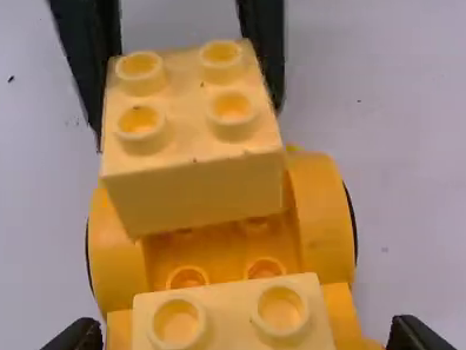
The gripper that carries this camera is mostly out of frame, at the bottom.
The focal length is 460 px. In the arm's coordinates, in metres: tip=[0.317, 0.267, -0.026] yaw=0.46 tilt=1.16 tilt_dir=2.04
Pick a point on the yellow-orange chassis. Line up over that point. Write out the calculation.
Yellow-orange chassis: pixel (225, 269)
Spot straight below the gripper: (253, 344)
Error right in the image ≈ -0.007 m
Error up in the image ≈ 0.013 m
Image right, in the arm's axes = (cos(yaw), sin(yaw)) = (cos(0.46), sin(0.46)) = (0.896, 0.444)
Image up, in the arm's axes = (-sin(yaw), cos(yaw)) = (-0.444, 0.896)
Move = error right × image right + error up × image up = -0.007 × (0.896, 0.444) + 0.013 × (-0.444, 0.896) = (-0.012, 0.009) m
Goal = tip + move = (0.317, 0.267) + (-0.012, 0.009) = (0.305, 0.276) m
Distance to move = √((-0.012)² + 0.009²) = 0.015 m
Lined up before the move (within 0.02 m)? 0.015 < 0.02, so yes
